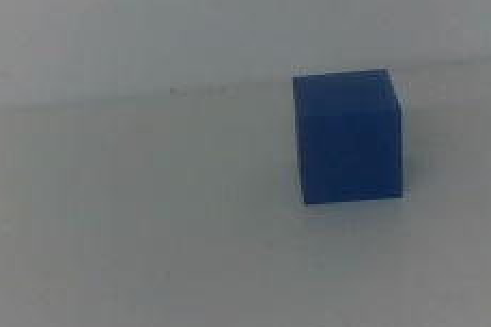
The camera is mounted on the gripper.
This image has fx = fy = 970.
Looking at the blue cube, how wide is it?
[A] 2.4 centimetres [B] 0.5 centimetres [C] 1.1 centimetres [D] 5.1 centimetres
[D]
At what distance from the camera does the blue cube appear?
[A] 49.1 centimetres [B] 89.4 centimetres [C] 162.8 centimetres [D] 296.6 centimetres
[A]
